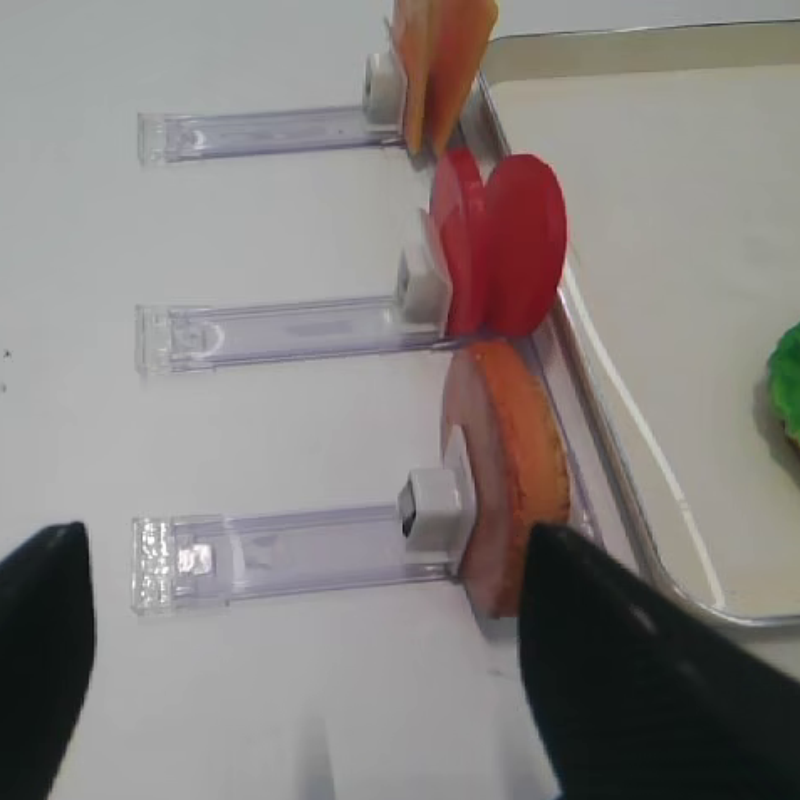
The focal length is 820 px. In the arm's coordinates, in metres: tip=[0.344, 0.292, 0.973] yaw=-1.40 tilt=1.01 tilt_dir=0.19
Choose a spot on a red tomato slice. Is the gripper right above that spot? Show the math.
Red tomato slice: at (524, 197)
Spot straight below the gripper: (327, 796)
Offset right in the image ≈ 0.090 m
Offset up in the image ≈ 0.211 m
Image right, in the arm's axes = (cos(yaw), sin(yaw)) = (cos(-1.40), sin(-1.40)) = (0.170, -0.985)
Image up, in the arm's axes = (-sin(yaw), cos(yaw)) = (0.985, 0.170)
Move = offset right · image right + offset up · image up = 0.090 · (0.170, -0.985) + 0.211 · (0.985, 0.170) = (0.223, -0.053) m
Target = tip + move = (0.344, 0.292) + (0.223, -0.053) = (0.567, 0.239) m
Length of the move = √(0.223² + (-0.053)²) = 0.229 m
Lined up (within 0.02 m)? 0.229 ≥ 0.02, so no
